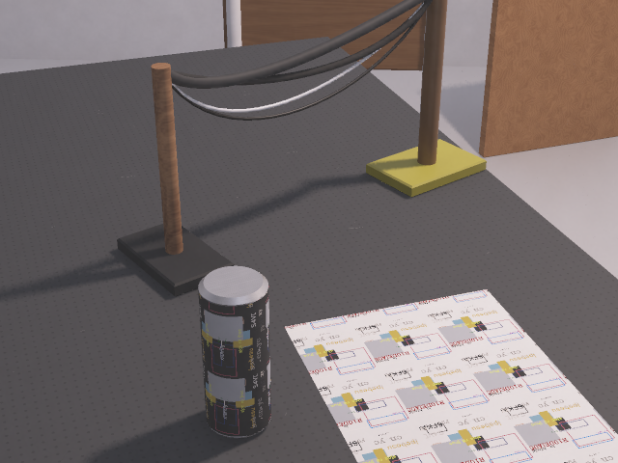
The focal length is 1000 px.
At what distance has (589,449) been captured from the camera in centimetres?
78.6

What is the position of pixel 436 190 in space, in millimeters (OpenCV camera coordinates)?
(151, -49, 1180)

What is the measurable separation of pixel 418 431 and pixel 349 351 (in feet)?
0.40

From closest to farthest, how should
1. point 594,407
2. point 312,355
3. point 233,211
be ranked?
point 594,407, point 312,355, point 233,211

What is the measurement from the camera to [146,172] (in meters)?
1.22

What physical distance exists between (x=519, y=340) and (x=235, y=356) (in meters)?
0.30

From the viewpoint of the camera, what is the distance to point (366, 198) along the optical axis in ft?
3.81

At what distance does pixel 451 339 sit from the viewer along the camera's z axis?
916mm

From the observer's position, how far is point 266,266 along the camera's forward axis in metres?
1.03

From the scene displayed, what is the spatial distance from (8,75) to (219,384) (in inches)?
35.98

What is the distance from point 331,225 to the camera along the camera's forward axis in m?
1.10

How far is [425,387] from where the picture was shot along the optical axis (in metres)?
0.85

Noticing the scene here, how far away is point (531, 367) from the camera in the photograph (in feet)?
2.88

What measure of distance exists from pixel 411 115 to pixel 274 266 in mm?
443

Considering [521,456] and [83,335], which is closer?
[521,456]

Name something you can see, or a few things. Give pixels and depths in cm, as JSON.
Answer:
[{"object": "can", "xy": [236, 350], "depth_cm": 74.9}]

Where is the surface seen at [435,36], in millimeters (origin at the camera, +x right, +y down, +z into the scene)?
(142, -221, 1127)

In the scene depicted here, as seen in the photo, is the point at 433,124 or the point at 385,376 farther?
the point at 433,124
